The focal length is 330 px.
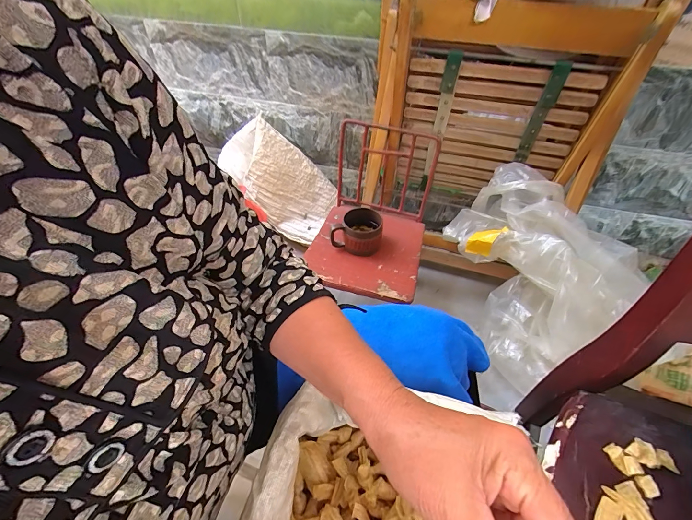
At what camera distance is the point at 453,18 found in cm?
64.4

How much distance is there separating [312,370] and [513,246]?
67.7 cm

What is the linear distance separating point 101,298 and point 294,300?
0.474 ft

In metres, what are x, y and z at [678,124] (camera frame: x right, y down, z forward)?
(0.911, -0.370, 0.895)

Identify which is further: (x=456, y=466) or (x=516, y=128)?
(x=516, y=128)

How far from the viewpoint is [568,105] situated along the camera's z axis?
74.5 cm

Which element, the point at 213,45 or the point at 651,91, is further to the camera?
the point at 213,45

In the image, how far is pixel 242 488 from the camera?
26.29 inches

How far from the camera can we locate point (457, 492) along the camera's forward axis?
0.169 m

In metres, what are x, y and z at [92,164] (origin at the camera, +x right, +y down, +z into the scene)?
(-0.115, -0.043, 0.148)

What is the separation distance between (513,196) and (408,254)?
277 mm

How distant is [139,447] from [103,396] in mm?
38

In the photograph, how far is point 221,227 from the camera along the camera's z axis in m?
0.234

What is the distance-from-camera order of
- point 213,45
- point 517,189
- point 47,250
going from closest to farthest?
1. point 47,250
2. point 517,189
3. point 213,45

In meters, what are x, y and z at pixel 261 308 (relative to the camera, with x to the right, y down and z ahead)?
(-0.074, 0.042, 0.287)

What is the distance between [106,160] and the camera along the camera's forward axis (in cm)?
15.1

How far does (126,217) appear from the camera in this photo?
15.9 cm

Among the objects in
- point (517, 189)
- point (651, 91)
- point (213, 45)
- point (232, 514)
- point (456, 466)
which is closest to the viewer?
point (456, 466)

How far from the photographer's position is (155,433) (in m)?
0.174

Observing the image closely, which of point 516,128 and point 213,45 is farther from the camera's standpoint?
point 213,45

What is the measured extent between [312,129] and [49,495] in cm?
111.2

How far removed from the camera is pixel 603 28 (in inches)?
24.29

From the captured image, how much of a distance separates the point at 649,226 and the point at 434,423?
134.6cm
